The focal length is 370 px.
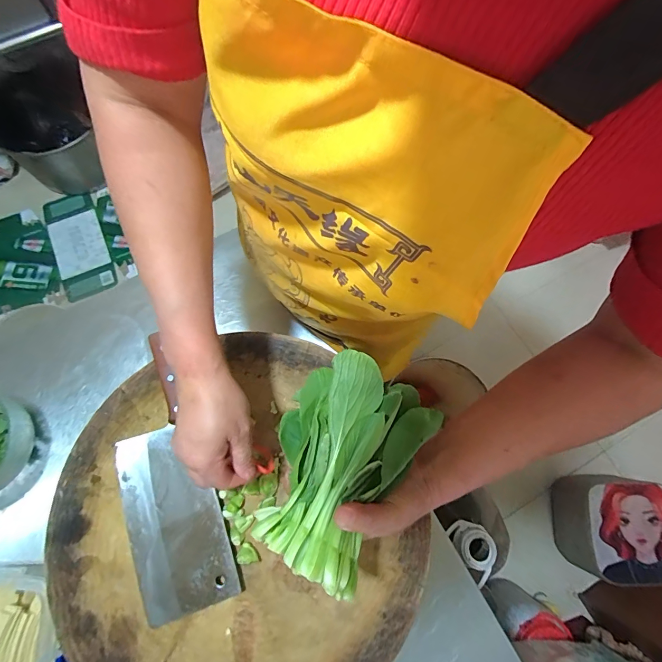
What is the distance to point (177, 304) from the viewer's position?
29.4 cm

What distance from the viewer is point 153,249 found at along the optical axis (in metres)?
0.28

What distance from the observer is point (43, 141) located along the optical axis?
1385 mm

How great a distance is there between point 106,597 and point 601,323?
1.807ft

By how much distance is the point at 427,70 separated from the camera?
0.483ft

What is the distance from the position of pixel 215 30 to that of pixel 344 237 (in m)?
0.12

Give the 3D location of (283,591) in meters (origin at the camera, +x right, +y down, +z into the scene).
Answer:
(-0.050, 0.275, 0.386)

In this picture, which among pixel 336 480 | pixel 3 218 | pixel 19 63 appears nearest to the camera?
pixel 336 480

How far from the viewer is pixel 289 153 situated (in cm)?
19.9

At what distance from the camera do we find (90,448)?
422mm

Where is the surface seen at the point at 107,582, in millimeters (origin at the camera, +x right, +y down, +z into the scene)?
(-237, 266, 387)

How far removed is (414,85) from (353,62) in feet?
0.09

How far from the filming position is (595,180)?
18.1 centimetres

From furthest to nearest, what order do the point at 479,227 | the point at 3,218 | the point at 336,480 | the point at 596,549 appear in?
the point at 3,218
the point at 596,549
the point at 336,480
the point at 479,227

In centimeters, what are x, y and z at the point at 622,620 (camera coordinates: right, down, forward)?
(85.5, 84.9, 107.2)

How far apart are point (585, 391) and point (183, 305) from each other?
0.33 m

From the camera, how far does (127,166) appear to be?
269 mm

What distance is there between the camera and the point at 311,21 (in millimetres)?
141

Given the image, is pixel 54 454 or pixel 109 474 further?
pixel 54 454

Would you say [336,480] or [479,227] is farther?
[336,480]

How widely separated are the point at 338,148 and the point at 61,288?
1.63m

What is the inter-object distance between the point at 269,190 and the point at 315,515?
0.792ft

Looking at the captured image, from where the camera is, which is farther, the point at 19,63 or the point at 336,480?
the point at 19,63
